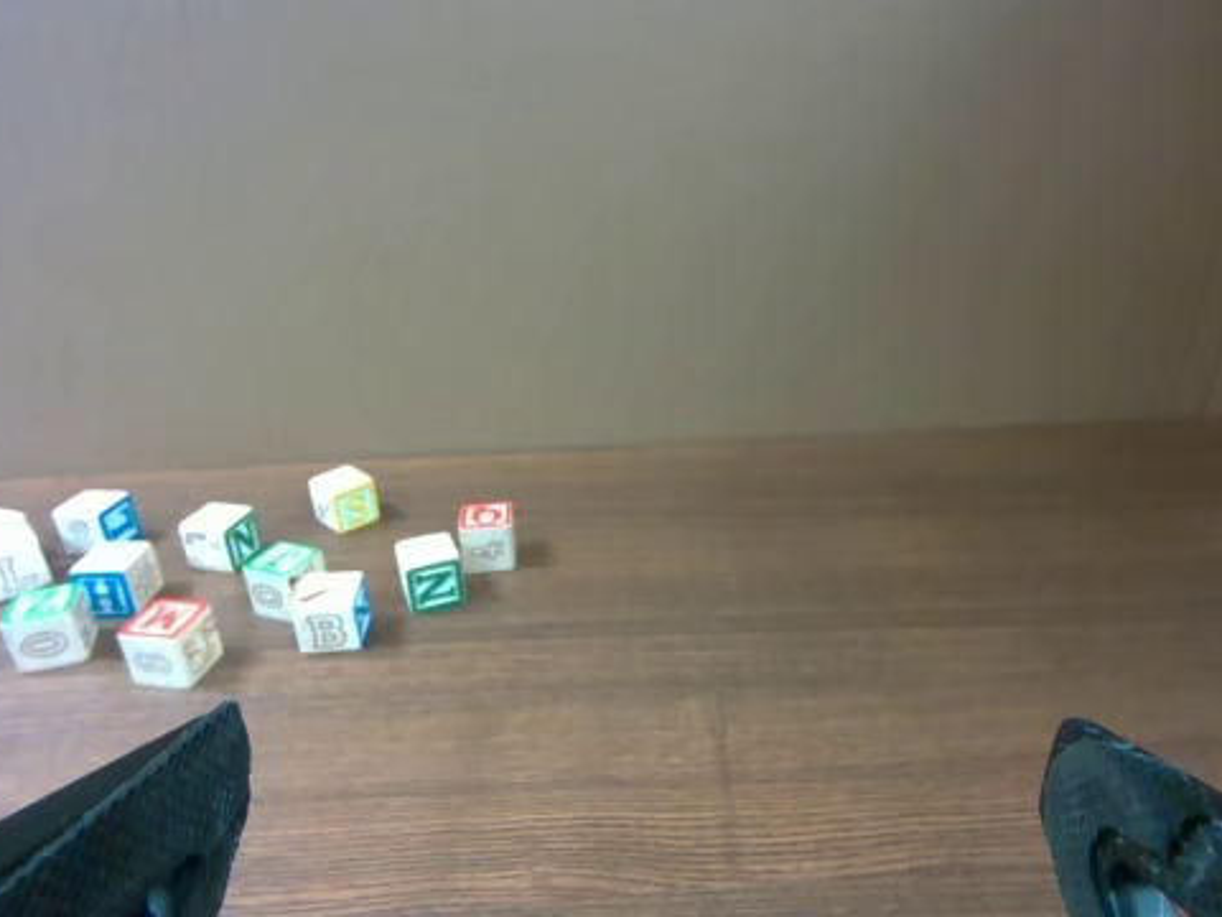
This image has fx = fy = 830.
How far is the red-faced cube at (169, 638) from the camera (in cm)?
40.1
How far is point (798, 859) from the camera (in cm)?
30.0
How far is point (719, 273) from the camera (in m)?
0.589
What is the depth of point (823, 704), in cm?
37.5
